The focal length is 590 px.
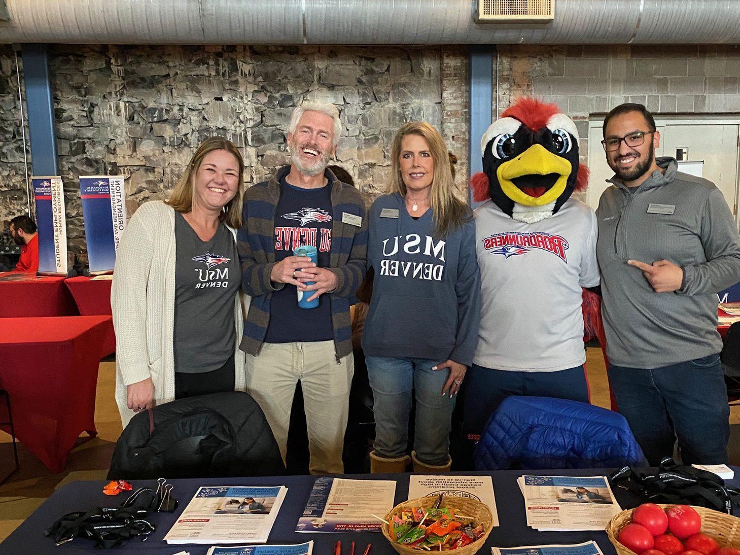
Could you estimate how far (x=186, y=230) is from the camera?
6.74ft

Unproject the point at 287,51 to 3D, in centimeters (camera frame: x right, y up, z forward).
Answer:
(-82, 225, 592)

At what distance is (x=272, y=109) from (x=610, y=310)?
4.75m

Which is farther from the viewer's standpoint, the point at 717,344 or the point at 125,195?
the point at 125,195

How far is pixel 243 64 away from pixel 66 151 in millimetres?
2000

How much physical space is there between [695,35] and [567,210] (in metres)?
3.89

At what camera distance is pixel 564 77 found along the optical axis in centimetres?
588

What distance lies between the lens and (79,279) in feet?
16.2

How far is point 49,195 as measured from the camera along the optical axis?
5.14 metres

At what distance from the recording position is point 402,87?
19.6ft

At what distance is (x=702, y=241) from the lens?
78.2 inches

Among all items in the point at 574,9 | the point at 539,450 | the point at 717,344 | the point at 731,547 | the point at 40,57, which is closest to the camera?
the point at 731,547

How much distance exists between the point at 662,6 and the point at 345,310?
4.16 meters

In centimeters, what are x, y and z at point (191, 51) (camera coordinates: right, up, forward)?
(-176, 225, 595)

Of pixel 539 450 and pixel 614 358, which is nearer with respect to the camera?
pixel 539 450

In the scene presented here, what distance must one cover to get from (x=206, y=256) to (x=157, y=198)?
184 inches

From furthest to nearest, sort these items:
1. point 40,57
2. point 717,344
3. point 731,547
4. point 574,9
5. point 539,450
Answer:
point 40,57
point 574,9
point 717,344
point 539,450
point 731,547

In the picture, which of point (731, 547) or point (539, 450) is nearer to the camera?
point (731, 547)

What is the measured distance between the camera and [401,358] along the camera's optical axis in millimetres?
2075

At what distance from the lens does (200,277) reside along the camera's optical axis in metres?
2.04

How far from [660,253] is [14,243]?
20.5 feet

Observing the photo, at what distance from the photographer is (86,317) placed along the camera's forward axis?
11.2 ft

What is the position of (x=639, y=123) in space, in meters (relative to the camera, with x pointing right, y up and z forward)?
(0.92, 0.53, 1.97)
